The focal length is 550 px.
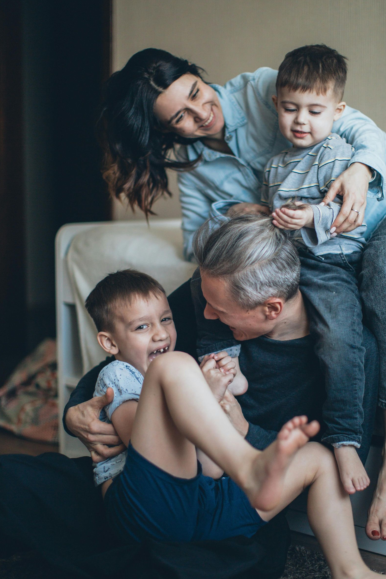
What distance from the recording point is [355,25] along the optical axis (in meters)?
1.93

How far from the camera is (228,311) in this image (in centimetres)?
99

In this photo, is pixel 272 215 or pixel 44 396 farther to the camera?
pixel 44 396

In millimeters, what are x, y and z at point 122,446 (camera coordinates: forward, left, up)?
(1078, 139, -311)

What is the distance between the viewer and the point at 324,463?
3.24 ft

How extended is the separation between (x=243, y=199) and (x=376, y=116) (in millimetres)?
792

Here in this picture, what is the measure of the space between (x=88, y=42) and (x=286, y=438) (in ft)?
9.98

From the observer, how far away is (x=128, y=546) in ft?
3.07

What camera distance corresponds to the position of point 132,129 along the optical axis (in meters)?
1.33

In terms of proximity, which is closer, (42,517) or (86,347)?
(42,517)

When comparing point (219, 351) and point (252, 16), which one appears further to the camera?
point (252, 16)

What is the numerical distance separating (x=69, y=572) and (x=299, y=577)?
440 mm

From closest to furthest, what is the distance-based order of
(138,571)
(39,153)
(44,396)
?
(138,571)
(44,396)
(39,153)

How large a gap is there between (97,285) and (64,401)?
57 centimetres

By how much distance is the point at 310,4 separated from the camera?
6.57 feet

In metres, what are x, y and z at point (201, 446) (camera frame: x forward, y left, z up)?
(0.82, -0.01, -0.24)

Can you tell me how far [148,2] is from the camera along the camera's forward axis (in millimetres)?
2417

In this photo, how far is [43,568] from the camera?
1.09 meters

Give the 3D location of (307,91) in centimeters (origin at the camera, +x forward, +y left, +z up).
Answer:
(113, -23, 40)

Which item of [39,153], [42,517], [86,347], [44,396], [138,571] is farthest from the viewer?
[39,153]

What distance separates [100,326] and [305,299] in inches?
17.5

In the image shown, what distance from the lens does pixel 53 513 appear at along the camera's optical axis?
1.04 meters

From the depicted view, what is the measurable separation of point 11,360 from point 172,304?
6.00 ft
